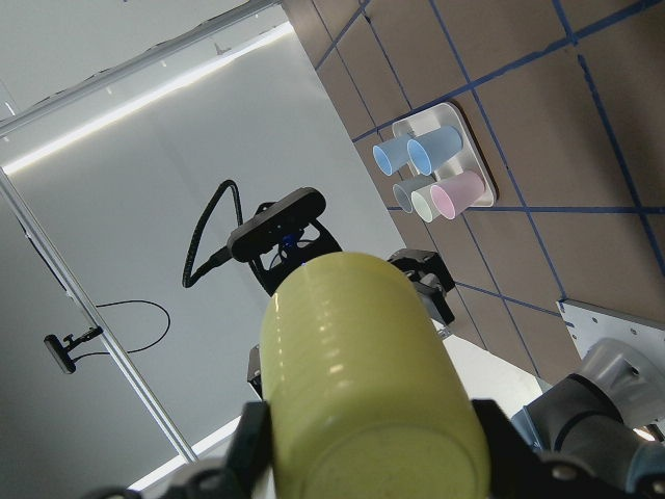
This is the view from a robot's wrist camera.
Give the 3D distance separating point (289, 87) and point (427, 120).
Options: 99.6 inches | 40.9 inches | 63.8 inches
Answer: 40.9 inches
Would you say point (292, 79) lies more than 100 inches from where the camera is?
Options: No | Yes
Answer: No
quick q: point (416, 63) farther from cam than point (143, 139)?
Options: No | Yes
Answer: No
